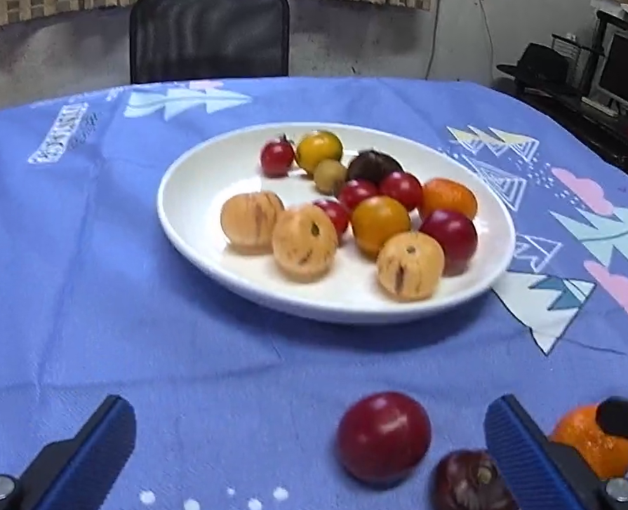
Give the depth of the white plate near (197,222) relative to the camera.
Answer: 11.7in
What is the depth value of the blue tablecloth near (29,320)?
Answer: 8.4in
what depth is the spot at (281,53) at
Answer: 42.8in
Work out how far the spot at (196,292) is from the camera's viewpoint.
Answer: 9.8in
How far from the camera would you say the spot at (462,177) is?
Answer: 14.0in
